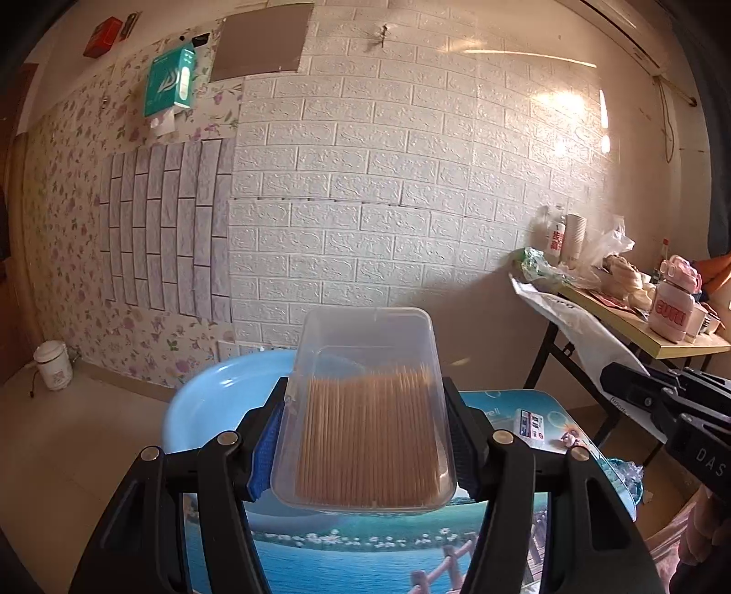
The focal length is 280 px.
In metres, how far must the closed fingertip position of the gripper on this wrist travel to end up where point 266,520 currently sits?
0.127

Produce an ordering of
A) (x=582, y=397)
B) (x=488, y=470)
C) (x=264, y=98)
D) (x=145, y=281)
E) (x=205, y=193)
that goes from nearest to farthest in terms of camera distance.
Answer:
(x=488, y=470) < (x=264, y=98) < (x=205, y=193) < (x=145, y=281) < (x=582, y=397)

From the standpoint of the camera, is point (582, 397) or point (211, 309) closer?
point (211, 309)

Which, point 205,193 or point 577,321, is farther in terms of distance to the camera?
point 205,193

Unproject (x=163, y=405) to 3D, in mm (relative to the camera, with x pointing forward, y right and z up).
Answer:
(959, -896, -426)

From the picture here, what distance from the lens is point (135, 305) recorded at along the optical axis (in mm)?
820

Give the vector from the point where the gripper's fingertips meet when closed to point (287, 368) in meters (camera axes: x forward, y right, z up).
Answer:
(0.226, -0.102, -0.043)

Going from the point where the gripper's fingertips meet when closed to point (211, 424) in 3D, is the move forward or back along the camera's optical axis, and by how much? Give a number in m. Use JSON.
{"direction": "forward", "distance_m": 0.140}

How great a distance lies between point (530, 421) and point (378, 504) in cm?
39.2

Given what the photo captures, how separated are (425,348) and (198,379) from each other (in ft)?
0.901

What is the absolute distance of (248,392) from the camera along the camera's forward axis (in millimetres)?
328

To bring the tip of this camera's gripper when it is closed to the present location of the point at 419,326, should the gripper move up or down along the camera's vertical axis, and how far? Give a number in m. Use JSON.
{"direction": "up", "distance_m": 0.027}

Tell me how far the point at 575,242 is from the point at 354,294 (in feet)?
2.468

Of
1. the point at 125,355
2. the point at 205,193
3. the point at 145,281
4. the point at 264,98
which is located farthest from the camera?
the point at 125,355

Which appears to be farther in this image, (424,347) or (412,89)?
(412,89)

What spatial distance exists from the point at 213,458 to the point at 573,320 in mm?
184

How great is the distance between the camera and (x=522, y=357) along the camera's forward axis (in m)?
0.936

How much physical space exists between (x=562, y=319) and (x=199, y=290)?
0.947 m

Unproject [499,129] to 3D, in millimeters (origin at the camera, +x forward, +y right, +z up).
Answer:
(643, 404, 541)

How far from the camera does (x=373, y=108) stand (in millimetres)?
627

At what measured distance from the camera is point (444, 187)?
2.357 feet

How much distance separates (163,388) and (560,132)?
71.92 inches

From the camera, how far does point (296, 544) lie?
0.193 meters

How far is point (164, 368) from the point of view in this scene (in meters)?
0.926

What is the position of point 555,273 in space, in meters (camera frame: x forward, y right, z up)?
(0.558, 0.458, 0.089)

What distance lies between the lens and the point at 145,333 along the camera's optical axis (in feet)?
2.837

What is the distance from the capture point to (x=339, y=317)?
0.417 feet
